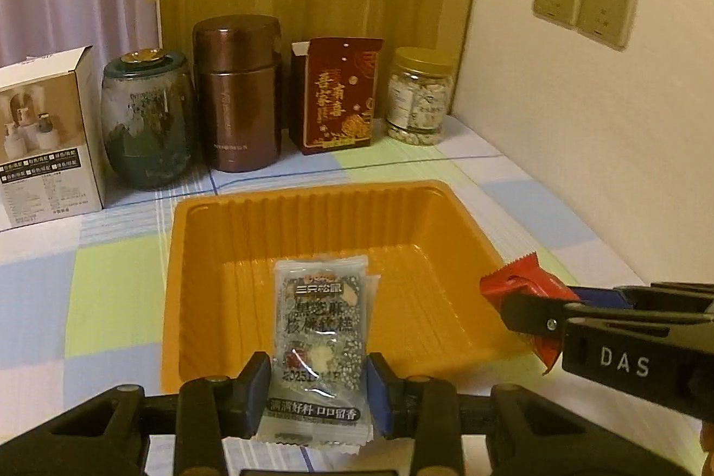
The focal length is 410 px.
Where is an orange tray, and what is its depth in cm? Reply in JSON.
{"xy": [433, 324], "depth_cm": 35.2}
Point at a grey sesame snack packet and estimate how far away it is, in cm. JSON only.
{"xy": [316, 405], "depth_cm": 14.9}
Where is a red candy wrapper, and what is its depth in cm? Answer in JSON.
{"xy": [533, 280], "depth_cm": 19.5}
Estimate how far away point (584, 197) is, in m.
0.488
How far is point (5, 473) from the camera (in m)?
0.048
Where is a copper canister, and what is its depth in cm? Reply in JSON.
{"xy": [237, 50], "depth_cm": 42.2}
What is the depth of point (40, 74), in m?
0.322
